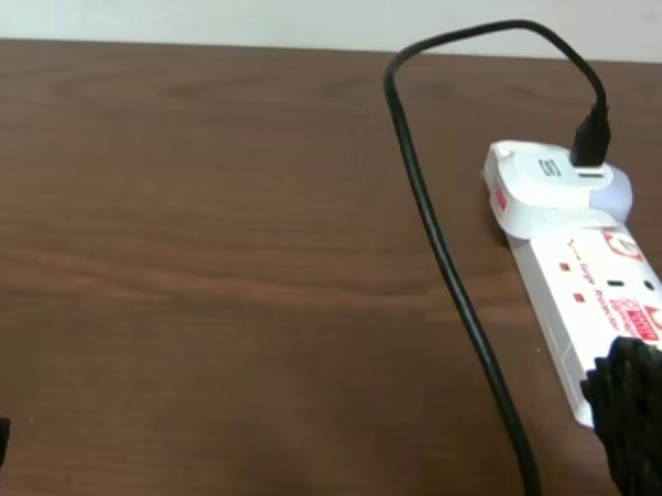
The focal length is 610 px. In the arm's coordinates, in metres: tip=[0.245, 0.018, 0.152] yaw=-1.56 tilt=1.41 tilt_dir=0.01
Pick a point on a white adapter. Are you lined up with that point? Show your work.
White adapter: pixel (561, 204)
Where the gripper would land if lowered vertically: below the image
Gap right in the image: about 0.155 m
Gap up in the image: about 0.204 m
Image right, in the arm's axes = (cos(yaw), sin(yaw)) = (cos(-1.56), sin(-1.56)) = (0.011, -1.000)
Image up, in the arm's axes = (-sin(yaw), cos(yaw)) = (1.000, 0.011)
Move = gap right * image right + gap up * image up = 0.155 * (0.011, -1.000) + 0.204 * (1.000, 0.011) = (0.206, -0.153) m
Goal = tip + move = (0.245, 0.018) + (0.206, -0.153) = (0.451, -0.135) m
Distance to move = sqrt(0.206^2 + (-0.153)^2) = 0.257 m
Lined up (within 0.02 m)? 0.257 >= 0.02, so no
